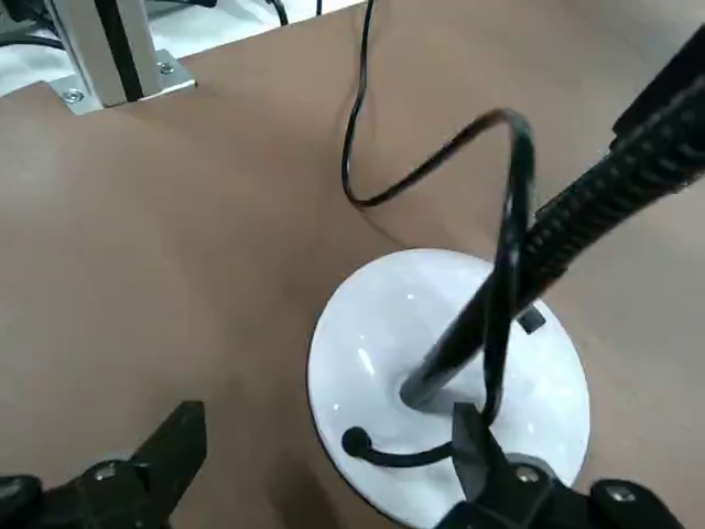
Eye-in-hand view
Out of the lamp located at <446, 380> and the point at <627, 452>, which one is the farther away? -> point at <627, 452>
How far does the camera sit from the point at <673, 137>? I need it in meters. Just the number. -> 0.061
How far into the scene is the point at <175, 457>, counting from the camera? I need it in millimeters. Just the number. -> 118
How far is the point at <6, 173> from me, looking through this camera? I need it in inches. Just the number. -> 9.2
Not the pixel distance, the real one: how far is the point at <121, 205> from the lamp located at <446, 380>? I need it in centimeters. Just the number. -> 19.6
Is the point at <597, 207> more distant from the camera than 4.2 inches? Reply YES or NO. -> NO
